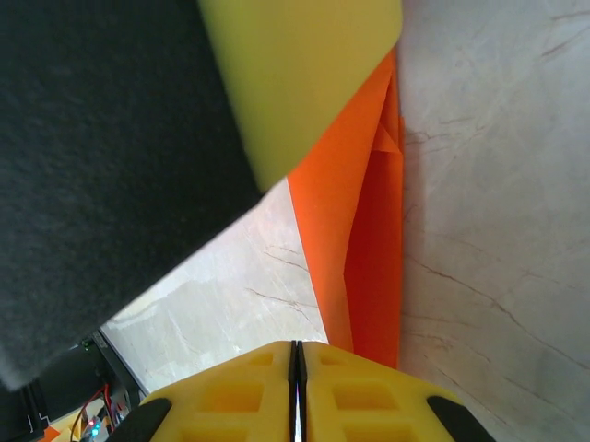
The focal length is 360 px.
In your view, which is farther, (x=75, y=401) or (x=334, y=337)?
(x=75, y=401)

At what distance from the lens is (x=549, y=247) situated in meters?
0.063

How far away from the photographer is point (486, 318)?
7.5cm

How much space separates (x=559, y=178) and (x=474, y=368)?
4.5 centimetres

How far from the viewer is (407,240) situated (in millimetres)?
85

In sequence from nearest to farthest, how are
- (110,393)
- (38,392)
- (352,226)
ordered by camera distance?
1. (352,226)
2. (38,392)
3. (110,393)

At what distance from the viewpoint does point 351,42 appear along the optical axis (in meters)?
0.042

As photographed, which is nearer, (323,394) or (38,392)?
(323,394)

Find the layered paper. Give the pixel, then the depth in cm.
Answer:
(355,230), 9.1 cm

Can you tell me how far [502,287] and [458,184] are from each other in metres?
0.022

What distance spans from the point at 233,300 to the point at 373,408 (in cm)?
9.6

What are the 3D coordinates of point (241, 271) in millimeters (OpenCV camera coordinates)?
(-20, 19, 145)

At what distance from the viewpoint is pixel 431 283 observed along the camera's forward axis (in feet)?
0.270

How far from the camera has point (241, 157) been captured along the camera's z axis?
0.034 meters

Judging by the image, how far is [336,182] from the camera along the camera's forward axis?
87mm

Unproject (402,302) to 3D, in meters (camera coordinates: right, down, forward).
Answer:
(0.028, 0.020, 0.090)

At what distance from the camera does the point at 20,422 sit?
1.084ft

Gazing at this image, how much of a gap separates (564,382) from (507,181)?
39 millimetres
